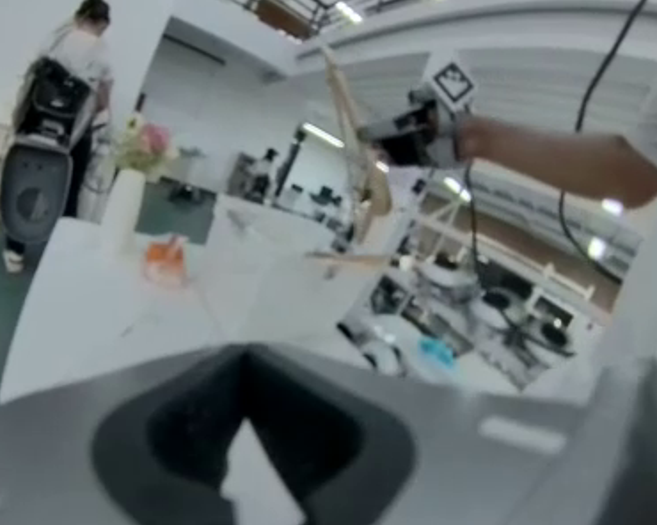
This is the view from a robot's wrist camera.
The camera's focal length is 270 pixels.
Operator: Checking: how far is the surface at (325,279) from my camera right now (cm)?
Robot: roughly 53.3 centimeters
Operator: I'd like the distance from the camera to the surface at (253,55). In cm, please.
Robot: roughly 278.0 centimeters
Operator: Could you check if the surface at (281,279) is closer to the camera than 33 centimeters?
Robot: nope
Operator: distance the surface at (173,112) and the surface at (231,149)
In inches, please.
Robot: roughly 49.3 inches
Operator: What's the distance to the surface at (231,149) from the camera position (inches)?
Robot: roughly 168.1 inches
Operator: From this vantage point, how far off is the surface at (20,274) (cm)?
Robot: roughly 84.2 centimeters
